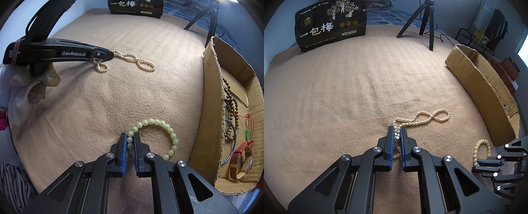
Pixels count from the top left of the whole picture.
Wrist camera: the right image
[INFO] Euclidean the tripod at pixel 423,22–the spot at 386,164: 418 millimeters
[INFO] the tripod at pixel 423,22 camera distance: 273 millimeters
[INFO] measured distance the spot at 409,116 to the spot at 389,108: 30 millimeters
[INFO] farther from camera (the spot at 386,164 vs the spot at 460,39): the spot at 460,39
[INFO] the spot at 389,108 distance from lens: 140 millimeters
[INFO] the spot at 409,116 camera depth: 139 millimeters
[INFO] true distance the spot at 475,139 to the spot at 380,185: 169 millimeters
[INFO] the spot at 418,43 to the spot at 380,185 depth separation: 193 millimeters
